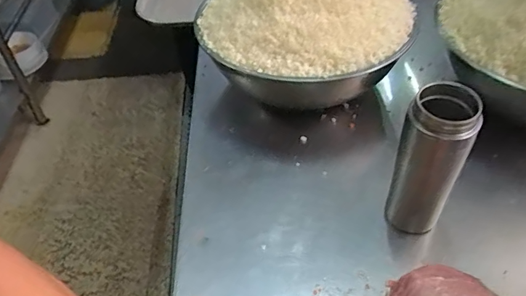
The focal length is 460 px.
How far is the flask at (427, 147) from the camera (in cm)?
48.8
